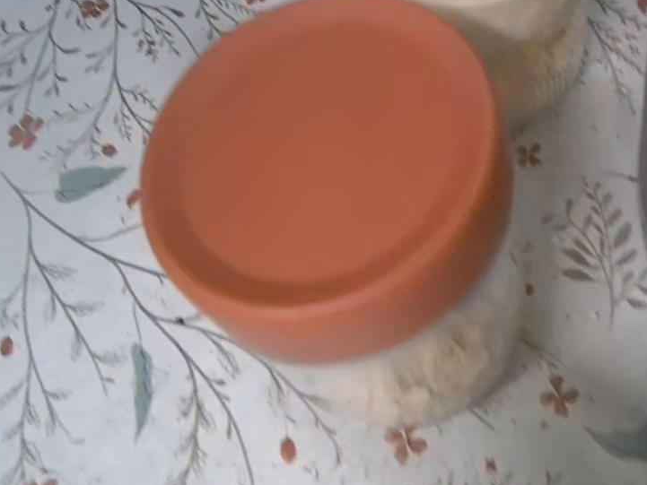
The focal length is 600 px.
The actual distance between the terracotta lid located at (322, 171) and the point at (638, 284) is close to 139 millimetres.
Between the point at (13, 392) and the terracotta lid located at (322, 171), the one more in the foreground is the terracotta lid located at (322, 171).
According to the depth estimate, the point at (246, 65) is 143 millimetres from the camera.
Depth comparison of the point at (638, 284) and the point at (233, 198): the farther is the point at (638, 284).
